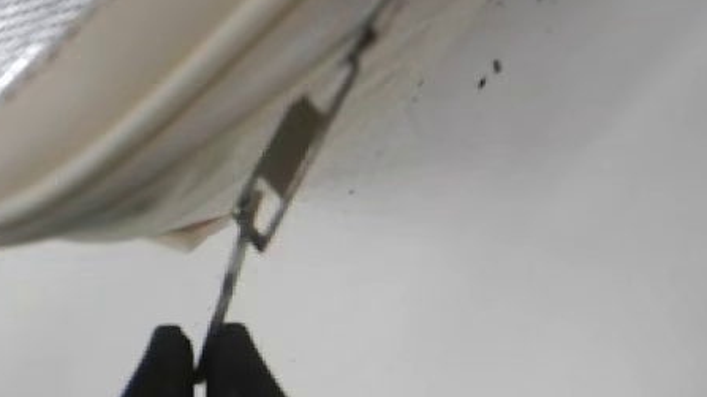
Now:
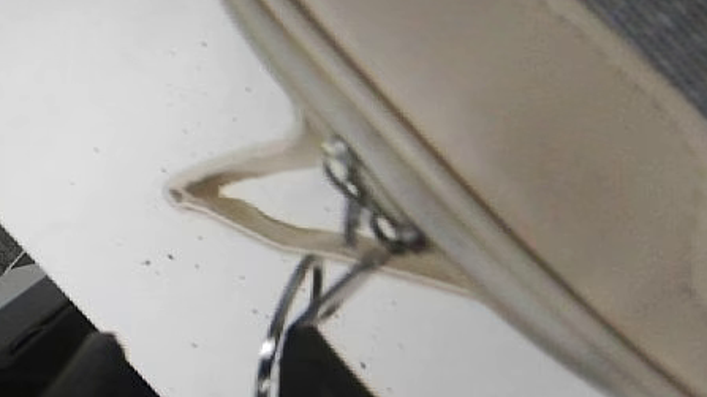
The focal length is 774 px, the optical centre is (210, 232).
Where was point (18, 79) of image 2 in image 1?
out of view
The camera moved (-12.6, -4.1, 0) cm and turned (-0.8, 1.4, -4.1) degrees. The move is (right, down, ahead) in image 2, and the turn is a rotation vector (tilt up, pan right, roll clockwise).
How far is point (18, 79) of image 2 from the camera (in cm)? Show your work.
Match in image 1: out of view, so can't triangulate
Estimated depth ~ 26.6 cm
